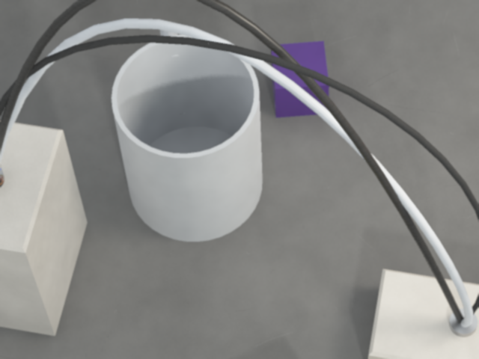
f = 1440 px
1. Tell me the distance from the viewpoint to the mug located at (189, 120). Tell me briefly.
It's about 99 centimeters away.
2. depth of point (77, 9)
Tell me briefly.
Depth: 65 centimeters.
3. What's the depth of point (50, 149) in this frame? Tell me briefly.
Close to 85 centimeters.
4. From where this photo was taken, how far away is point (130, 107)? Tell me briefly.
Close to 93 centimeters.
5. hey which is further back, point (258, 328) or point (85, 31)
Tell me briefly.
Point (258, 328) sits farther back.
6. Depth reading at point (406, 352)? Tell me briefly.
It's 88 centimeters away.
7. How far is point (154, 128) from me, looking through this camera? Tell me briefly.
About 98 centimeters.
